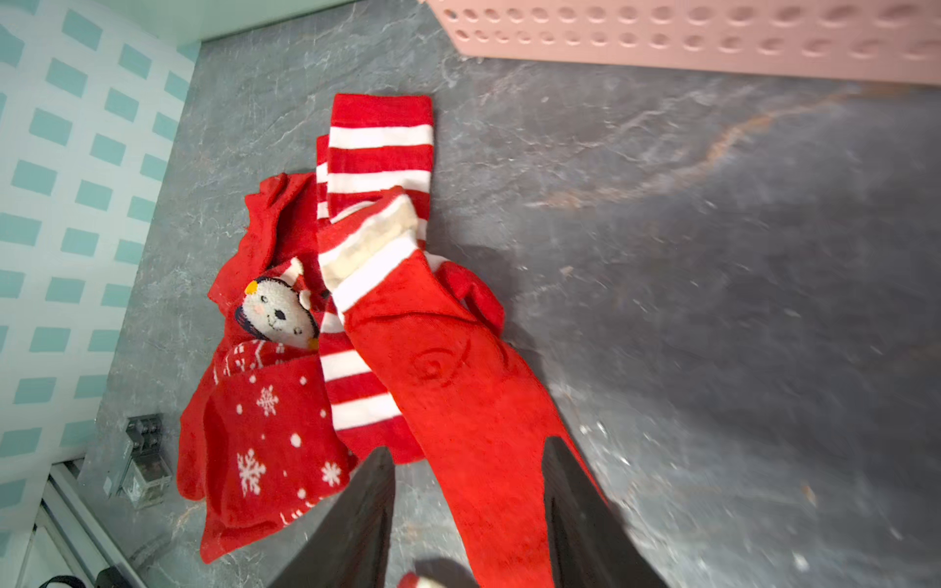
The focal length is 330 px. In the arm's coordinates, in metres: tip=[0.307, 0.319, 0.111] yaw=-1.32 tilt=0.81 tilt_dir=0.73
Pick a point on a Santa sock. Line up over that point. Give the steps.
Santa sock: at (472, 399)
Where the gripper would land: (540, 426)
Gap right in the image: about -0.038 m
Gap up in the image: about 0.012 m
Image right, in the arm's axes = (cos(yaw), sin(yaw)) = (cos(-1.32), sin(-1.32)) = (0.248, -0.969)
Image up, in the arm's axes = (-sin(yaw), cos(yaw)) = (0.969, 0.248)
Move = gap right * image right + gap up * image up = -0.038 * (0.248, -0.969) + 0.012 * (0.969, 0.248) = (0.002, 0.040) m
Target = tip + move = (0.307, 0.319) + (0.002, 0.040) = (0.309, 0.359) m
Length of the move = sqrt(0.002^2 + 0.040^2) = 0.040 m
Lined up already (within 0.02 m)? 0.040 >= 0.02, so no
